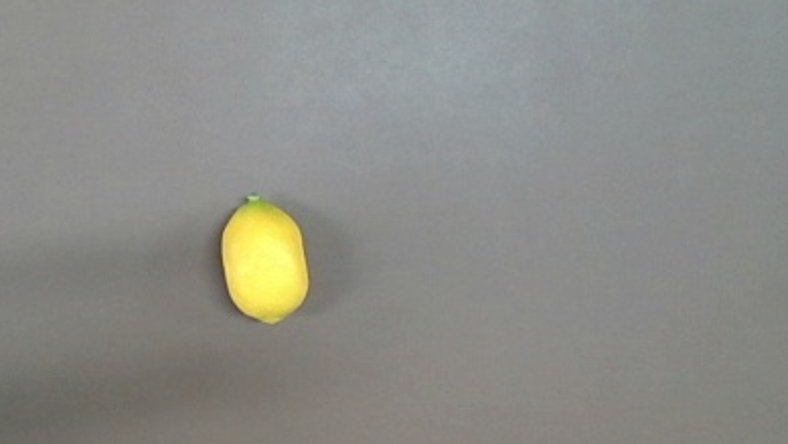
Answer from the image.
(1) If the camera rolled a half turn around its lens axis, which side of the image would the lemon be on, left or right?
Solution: right
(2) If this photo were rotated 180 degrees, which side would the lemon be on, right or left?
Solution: right
